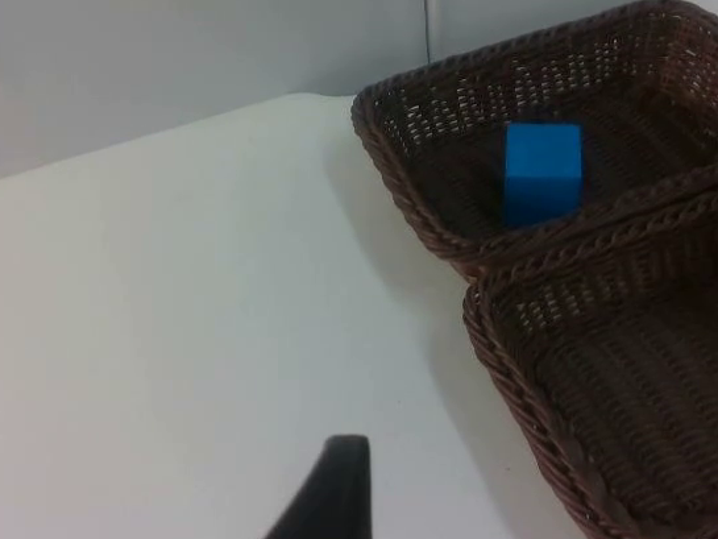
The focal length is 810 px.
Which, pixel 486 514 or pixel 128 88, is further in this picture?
pixel 128 88

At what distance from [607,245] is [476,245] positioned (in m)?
0.080

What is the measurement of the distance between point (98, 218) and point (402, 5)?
1.014ft

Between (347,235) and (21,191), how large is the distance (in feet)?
0.902

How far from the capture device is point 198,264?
59.6cm

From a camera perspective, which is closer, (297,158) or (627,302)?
(627,302)

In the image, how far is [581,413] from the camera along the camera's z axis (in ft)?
1.536

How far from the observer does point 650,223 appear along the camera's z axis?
19.29 inches

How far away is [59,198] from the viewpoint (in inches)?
25.96

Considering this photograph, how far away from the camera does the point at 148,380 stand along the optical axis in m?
0.534

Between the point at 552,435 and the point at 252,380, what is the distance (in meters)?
0.205

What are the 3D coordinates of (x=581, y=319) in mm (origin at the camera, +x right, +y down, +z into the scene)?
(140, 32, 505)

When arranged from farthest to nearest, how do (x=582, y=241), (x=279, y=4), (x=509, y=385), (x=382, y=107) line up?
(x=279, y=4) → (x=382, y=107) → (x=582, y=241) → (x=509, y=385)

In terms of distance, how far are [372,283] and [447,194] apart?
0.299 ft

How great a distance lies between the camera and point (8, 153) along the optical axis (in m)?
0.666

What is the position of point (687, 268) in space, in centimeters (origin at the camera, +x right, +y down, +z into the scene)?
(20.9, -0.1, 51.0)

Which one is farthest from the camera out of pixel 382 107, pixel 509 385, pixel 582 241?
pixel 382 107

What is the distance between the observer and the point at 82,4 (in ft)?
1.976

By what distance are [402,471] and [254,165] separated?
0.978ft

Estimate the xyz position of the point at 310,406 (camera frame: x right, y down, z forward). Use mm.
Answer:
(-30, 86, 508)

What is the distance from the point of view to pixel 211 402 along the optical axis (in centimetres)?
51.8

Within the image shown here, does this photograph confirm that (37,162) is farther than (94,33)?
Yes

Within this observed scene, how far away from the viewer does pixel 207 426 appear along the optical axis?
507 mm
